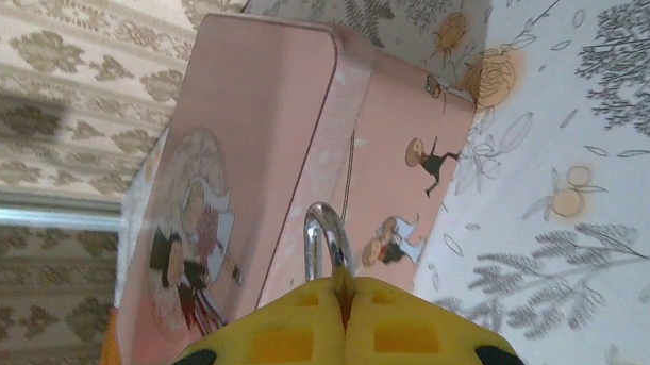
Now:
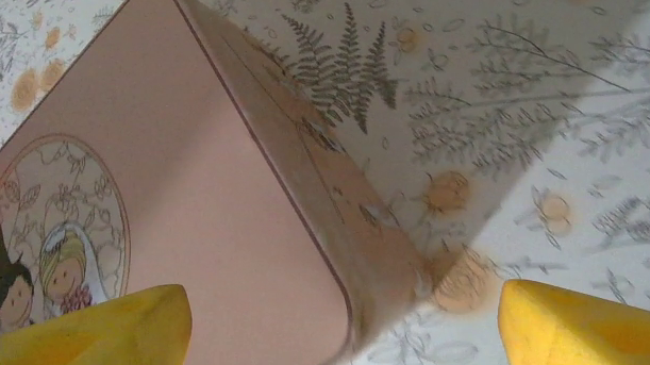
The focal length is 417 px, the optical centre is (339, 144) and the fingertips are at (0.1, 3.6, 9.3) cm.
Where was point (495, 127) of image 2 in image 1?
out of view
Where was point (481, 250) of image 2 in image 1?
[494, 44]
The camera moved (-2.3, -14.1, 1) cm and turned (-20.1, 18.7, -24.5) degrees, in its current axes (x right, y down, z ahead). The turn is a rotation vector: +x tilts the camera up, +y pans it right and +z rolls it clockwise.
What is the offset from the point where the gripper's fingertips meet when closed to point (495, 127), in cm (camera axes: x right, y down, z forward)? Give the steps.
Match in image 1: out of view, so can't triangulate
Estimated depth ≈ 19.0 cm
Right of the camera = (x - centre x) * depth / focal length = (495 - 339) * 19.0 / 417 = 7.1 cm
Down from the camera = (y - centre y) * depth / focal length = (127 - 144) * 19.0 / 417 = -0.8 cm
From the fingertips = (right, down, depth) - fingertips = (7.1, -0.8, 19.0) - (0.1, 3.6, 9.3) = (7.0, -4.4, 9.7) cm
Between the fingers? no
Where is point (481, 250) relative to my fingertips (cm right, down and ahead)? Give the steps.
Match in image 1: (494, 44)
Lens distortion: small
With the camera's turn undone = (494, 44) rotated by (20.1, -18.7, 24.5) degrees = (424, -59)
Shift in y = -59 - 250 = -309 px
Pixels from centre = -59 - 144 = -203 px
Depth = (focal length * move down - pixels from centre * move ahead) / shift = (417 * (-14.1) - (-203) * 1) / (-309) = (-5879.7 - (-203)) / (-309) = -5676.7 / (-309) = 18.4 cm
Right of the camera = (x - centre x) * depth / focal length = (481 - 339) * 18.4 / 417 = 6.3 cm
Down from the camera = (y - centre y) * depth / focal length = (250 - 144) * 18.4 / 417 = 4.7 cm
From the fingertips = (right, down, depth) - fingertips = (6.3, 4.7, 18.4) - (0.1, 3.6, 9.3) = (6.2, 1.1, 9.1) cm
Between the fingers? no
